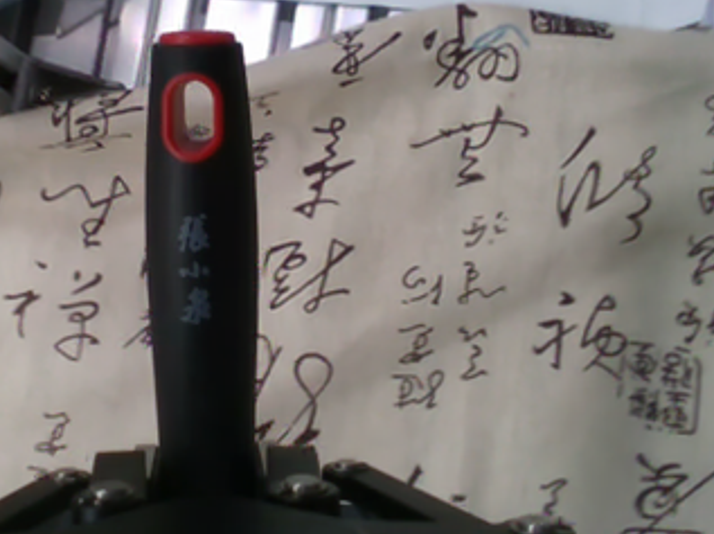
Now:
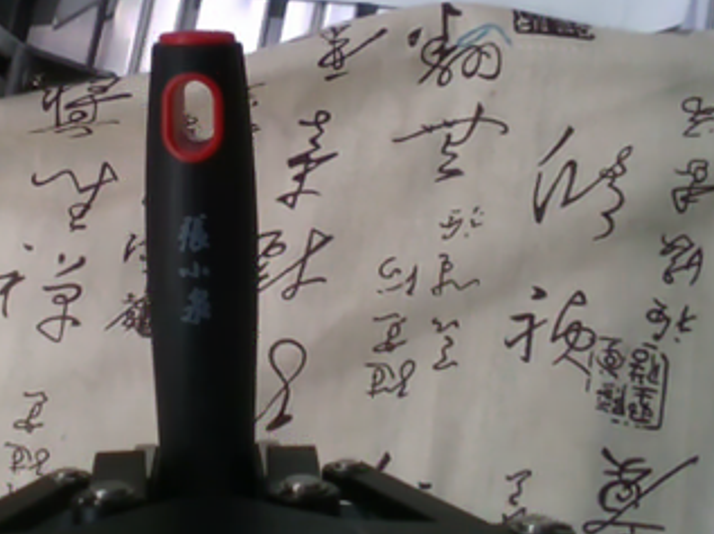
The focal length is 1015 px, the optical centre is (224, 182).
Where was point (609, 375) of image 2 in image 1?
[641, 380]
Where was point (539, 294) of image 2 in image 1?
[567, 299]
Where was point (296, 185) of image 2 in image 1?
[313, 195]
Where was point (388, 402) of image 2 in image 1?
[417, 413]
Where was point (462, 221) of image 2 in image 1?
[486, 228]
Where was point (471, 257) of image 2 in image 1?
[497, 264]
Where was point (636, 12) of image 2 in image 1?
[654, 9]
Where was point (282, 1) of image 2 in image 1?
[291, 5]
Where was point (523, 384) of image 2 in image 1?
[554, 391]
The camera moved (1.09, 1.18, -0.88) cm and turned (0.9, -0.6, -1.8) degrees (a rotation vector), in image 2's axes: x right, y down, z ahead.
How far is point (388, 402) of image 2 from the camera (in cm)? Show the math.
In image 1: (417, 413)
Lens distortion: small
Corrected for the turn = (417, 413) rotated by (-0.9, 0.6, 1.8) degrees = (421, 436)
Shift in y = 436 - 402 = 34 px
Pixels from centre = 436 - 182 = 254 px
Depth = (focal length * move down - pixels from centre * move ahead) / shift = (1015 * 1.18 - 254 * (-0.88)) / 34 = (1197.7 - (-223.52)) / 34 = 1421.22 / 34 = 41.8 cm
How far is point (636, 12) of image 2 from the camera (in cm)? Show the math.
In image 1: (654, 9)
Lens distortion: small
Corrected for the turn = (654, 9) rotated by (-0.9, 0.6, 1.8) degrees = (671, 38)
Shift in x = 671 - 636 = 35 px
Pixels from centre = 671 - 224 = 447 px
Depth = (focal length * move right - pixels from centre * move ahead) / shift = (1015 * 1.09 - 447 * (-0.88)) / 35 = (1106.35 - (-393.36)) / 35 = 1499.71 / 35 = 42.8 cm
